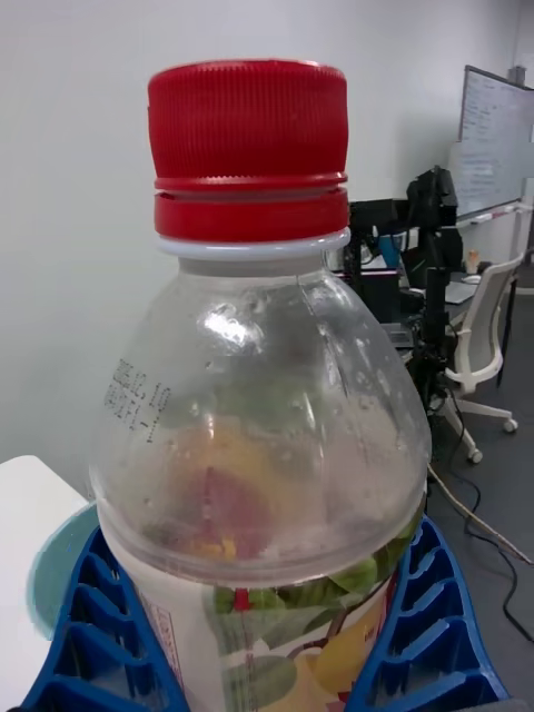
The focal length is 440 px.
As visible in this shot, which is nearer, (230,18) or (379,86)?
(230,18)

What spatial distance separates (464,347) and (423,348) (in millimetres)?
1387

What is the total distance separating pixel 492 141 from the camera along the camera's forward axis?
10.354ft

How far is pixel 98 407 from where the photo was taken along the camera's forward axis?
60.40 inches

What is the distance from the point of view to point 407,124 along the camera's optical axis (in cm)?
273.5

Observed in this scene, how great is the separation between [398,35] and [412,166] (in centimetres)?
74.4

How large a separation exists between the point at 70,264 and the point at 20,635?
3.588 ft

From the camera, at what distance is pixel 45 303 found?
1322 millimetres

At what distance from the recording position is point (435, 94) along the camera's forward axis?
293.3cm

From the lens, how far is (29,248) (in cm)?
125.5

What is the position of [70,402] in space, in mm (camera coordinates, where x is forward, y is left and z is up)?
(1450, 639, -142)

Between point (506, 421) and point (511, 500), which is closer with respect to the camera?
point (511, 500)

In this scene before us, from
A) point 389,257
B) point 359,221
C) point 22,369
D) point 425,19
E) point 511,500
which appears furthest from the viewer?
point 425,19

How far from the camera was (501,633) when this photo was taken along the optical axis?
1.293 m

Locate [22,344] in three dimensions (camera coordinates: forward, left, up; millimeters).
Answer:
(1297, 717, 46)

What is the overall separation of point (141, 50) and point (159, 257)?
653mm

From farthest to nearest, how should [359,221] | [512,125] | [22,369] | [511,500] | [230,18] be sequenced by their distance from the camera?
[512,125] → [511,500] → [230,18] → [22,369] → [359,221]

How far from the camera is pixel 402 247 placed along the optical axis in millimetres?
2357

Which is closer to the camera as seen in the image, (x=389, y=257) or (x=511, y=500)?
(x=511, y=500)

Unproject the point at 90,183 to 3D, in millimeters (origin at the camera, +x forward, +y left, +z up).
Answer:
(1346, 534, 549)

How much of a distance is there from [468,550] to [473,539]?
64 millimetres

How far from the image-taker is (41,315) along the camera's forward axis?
1320 mm

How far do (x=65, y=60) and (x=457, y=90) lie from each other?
3030 millimetres
